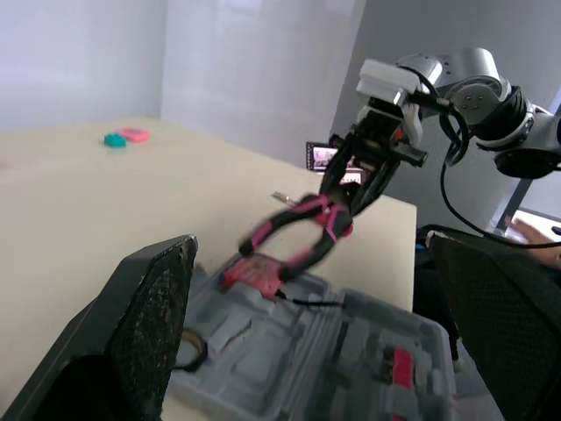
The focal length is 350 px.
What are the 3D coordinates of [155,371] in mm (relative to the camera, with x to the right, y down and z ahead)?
(-27, 33, 70)

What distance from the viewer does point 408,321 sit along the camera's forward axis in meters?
0.356

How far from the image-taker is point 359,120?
0.308 meters

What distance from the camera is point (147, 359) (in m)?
0.066

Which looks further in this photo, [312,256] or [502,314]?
[312,256]

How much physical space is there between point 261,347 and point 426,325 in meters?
0.176

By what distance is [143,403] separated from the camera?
0.064m

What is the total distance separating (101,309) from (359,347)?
0.960ft

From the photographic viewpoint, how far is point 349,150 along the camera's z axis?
314 millimetres

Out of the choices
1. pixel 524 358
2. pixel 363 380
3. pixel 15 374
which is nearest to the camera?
pixel 524 358

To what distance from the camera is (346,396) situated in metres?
0.267

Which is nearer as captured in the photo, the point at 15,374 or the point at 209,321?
the point at 15,374

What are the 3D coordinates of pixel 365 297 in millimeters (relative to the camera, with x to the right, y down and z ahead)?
(84, 94, 371)

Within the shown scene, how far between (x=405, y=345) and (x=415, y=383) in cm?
4.6

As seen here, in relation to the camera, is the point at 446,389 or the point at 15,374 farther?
the point at 446,389

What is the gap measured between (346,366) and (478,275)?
24.2cm

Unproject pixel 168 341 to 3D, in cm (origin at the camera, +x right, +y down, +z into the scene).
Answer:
(-2.7, 3.0, 7.8)

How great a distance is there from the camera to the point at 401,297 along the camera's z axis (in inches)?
16.62

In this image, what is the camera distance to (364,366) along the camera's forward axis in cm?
29.8

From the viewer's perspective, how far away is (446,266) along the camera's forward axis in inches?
3.75

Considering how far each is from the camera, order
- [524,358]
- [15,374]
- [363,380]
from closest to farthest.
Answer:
[524,358], [15,374], [363,380]

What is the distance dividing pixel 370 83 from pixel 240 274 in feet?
0.730

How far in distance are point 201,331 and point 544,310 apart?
267mm
